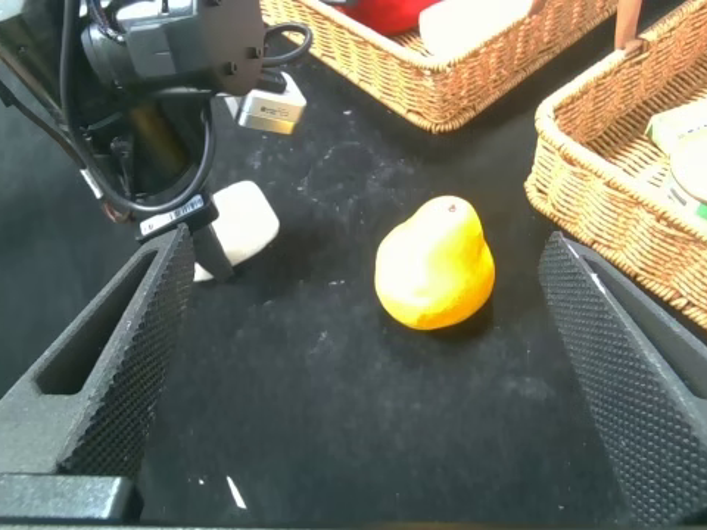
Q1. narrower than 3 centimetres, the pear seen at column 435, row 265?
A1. No

